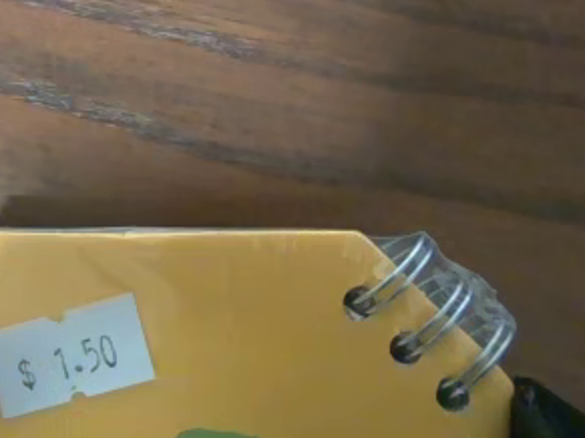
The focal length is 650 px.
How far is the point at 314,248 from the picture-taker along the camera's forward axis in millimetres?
88

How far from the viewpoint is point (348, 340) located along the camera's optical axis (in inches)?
3.45

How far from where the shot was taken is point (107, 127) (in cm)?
9.8

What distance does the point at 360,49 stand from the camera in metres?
0.104

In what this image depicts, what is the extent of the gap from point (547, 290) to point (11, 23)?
0.094 meters

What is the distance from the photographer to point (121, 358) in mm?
85

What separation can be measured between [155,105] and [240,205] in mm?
20

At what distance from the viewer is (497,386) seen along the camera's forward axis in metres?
0.090

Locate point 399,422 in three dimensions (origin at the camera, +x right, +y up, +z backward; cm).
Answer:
(1.3, -2.6, -8.8)

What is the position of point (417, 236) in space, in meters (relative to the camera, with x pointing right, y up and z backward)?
(0.017, -0.002, -0.093)

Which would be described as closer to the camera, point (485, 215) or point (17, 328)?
point (17, 328)

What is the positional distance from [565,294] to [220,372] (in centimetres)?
5.7

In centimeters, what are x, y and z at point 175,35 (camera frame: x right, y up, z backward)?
(-1.8, 2.9, -10.0)

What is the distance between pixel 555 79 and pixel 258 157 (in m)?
0.049

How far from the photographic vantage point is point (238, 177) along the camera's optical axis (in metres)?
0.101

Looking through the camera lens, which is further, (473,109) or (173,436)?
(473,109)

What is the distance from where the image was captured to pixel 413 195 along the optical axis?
10.5 centimetres

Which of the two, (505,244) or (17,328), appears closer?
(17,328)

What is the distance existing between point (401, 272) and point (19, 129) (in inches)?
2.38

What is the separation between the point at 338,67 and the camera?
0.103 m
